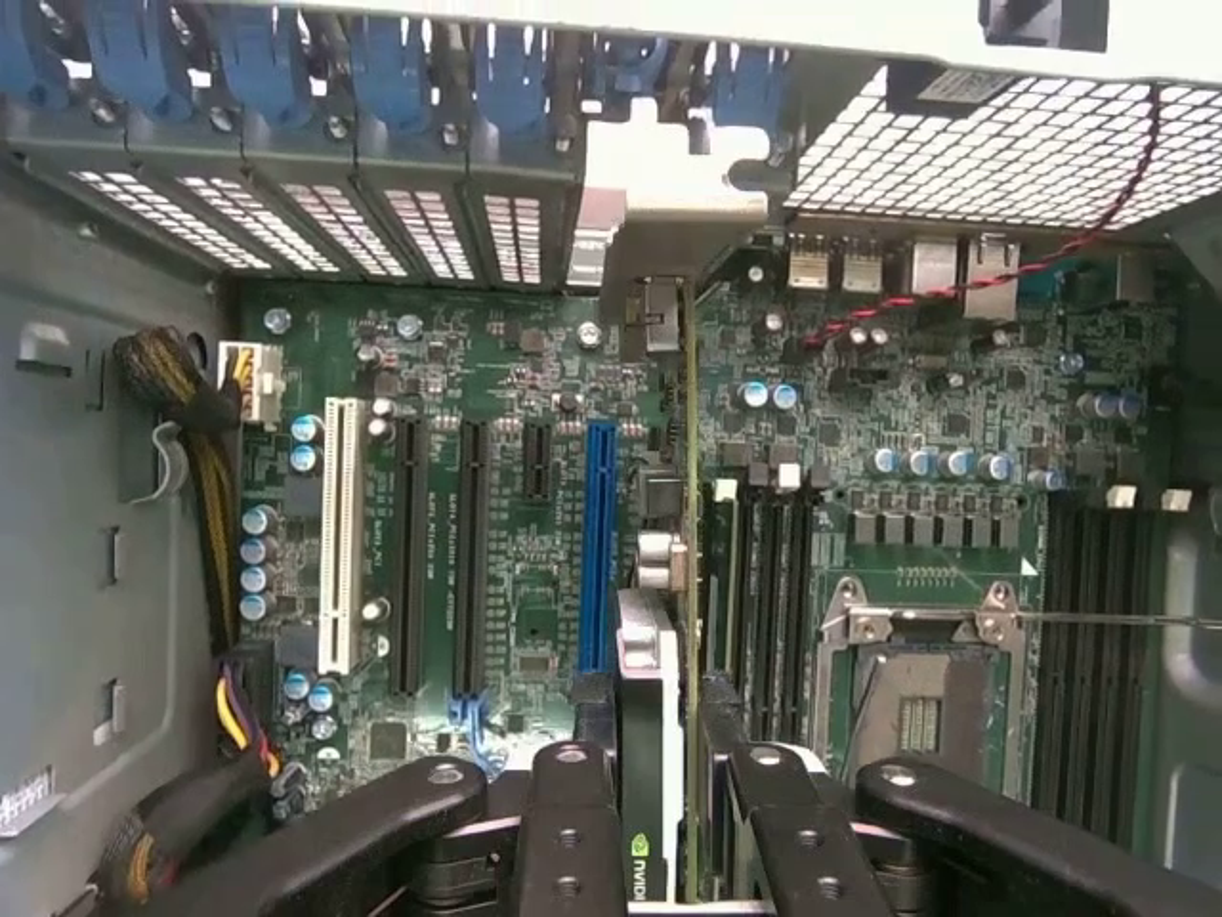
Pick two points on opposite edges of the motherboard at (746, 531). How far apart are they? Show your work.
Actual size: about 27.2 cm
Endpoints: (243, 545), (1046, 524)
Size in pixels = sqrt((1046 - 243)^2 + (545 - 524)^2) = 803 px
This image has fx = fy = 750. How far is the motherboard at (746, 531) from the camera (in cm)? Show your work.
Distance from the camera = focal length * actual size / size in pixels = 750 * 27.2 / 803 = 25.4 cm
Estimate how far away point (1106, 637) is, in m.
0.264
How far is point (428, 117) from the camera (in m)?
0.133
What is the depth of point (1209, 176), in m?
0.181
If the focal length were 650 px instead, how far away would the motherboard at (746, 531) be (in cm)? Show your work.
Distance from the camera = focal length * actual size / size in pixels = 650 * 27.2 / 803 = 22.0 cm
